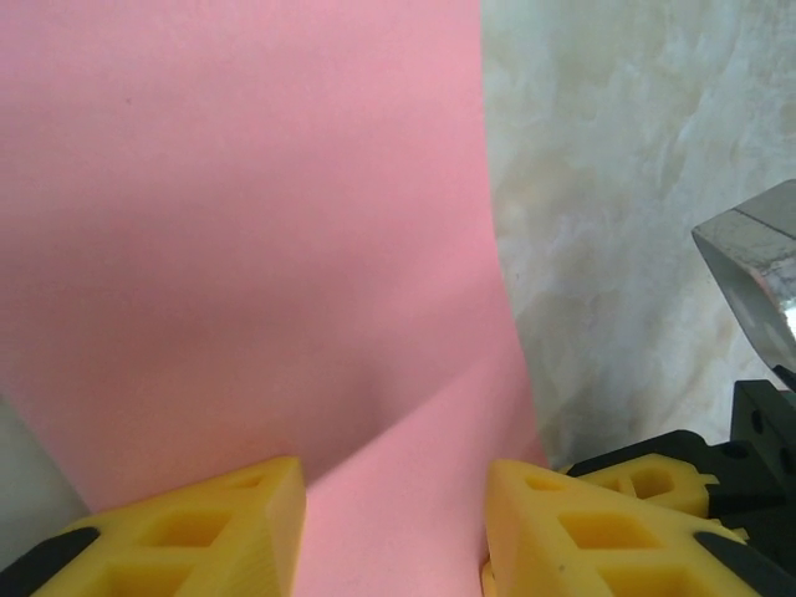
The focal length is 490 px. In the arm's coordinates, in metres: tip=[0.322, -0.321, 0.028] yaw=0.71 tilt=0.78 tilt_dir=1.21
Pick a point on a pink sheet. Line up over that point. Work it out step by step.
Pink sheet: pixel (250, 273)
Going straight down, the gripper lands at: (353, 458)
Error right in the image ≈ -0.022 m
Error up in the image ≈ 0.040 m
Image right, in the arm's axes = (cos(yaw), sin(yaw)) = (cos(0.71), sin(0.71)) = (0.758, 0.652)
Image up, in the arm's axes = (-sin(yaw), cos(yaw)) = (-0.652, 0.758)
Move = error right * image right + error up * image up = -0.022 * (0.758, 0.652) + 0.040 * (-0.652, 0.758) = (-0.043, 0.016) m
Goal = tip + move = (0.322, -0.321) + (-0.043, 0.016) = (0.279, -0.305) m
Distance to move = sqrt((-0.043)^2 + 0.016^2) = 0.046 m
Lined up to begin with (within 0.02 m)? 0.046 >= 0.02, so no
